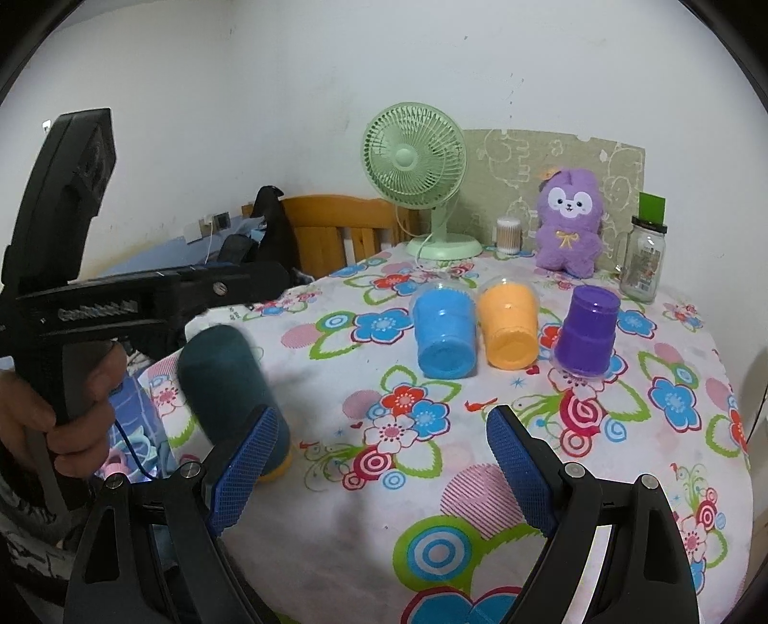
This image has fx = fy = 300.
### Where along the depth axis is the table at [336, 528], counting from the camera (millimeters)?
159 millimeters.

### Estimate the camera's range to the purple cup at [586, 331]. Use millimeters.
234 millimeters.

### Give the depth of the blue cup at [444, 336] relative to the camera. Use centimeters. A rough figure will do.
25 centimeters.

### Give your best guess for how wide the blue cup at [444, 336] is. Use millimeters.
59 millimeters.

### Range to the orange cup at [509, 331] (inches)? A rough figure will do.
10 inches.

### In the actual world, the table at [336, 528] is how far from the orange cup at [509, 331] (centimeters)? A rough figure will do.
21 centimeters.

